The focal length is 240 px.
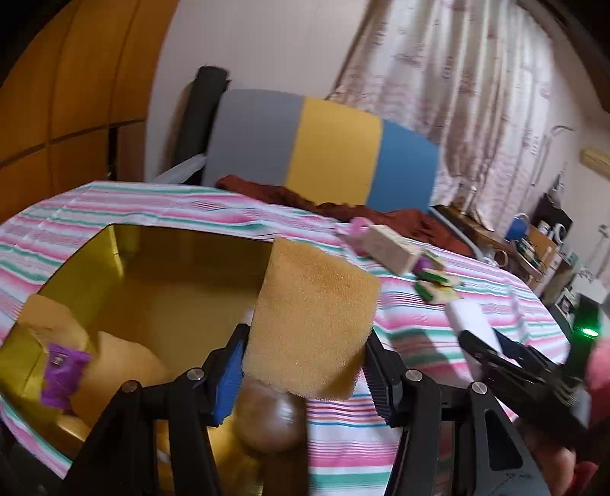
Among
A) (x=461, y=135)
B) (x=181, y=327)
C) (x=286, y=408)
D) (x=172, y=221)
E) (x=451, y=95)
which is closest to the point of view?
(x=286, y=408)

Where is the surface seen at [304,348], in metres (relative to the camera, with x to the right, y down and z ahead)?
(0.001, 0.036, 0.099)

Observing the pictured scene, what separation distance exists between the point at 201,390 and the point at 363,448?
15.5 centimetres

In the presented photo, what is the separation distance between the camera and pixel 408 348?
0.848ft

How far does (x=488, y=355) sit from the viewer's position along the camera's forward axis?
0.490 feet

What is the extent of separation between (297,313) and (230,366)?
0.123 ft

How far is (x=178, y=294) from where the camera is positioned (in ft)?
0.81

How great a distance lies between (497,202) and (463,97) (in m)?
0.80

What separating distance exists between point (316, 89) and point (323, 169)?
1.684 ft

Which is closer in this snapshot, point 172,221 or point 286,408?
point 286,408

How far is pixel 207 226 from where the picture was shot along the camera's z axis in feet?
1.26

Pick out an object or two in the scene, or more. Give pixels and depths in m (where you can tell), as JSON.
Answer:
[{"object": "yellow sponge", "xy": [313, 321], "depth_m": 0.102}, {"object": "gold box", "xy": [160, 282], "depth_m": 0.255}, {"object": "purple packet", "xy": [61, 374]}]

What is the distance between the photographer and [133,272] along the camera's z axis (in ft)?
0.84

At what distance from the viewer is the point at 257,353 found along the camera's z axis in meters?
0.10

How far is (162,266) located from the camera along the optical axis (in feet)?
0.91

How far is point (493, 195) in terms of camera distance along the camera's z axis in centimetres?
119.3

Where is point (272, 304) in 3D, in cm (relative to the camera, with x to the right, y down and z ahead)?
(-1.4, 1.7, 10.4)
